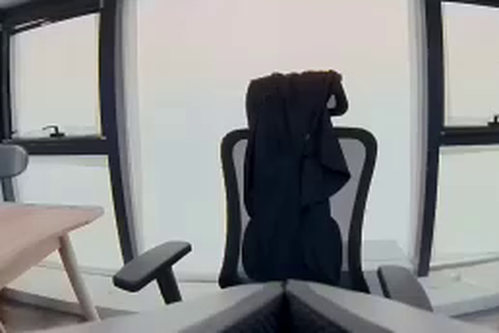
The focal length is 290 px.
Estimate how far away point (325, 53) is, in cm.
144.8
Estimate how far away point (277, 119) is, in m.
0.982
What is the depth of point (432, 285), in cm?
133.8
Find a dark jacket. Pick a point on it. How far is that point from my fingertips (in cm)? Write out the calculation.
Where the fingertips would meet: pixel (263, 275), depth ≈ 10.7 cm
Dark jacket: pixel (293, 157), depth ≈ 92.0 cm
Ahead = object depth - fingertip depth = 92.0 - 10.7 = 81.3 cm
Right of the fingertips ≈ 4.4 cm
Down from the fingertips ≈ 0.9 cm
Distance = √(ahead² + right² + down²) = √(81.3² + 4.4² + 0.9²) = 81.4 cm
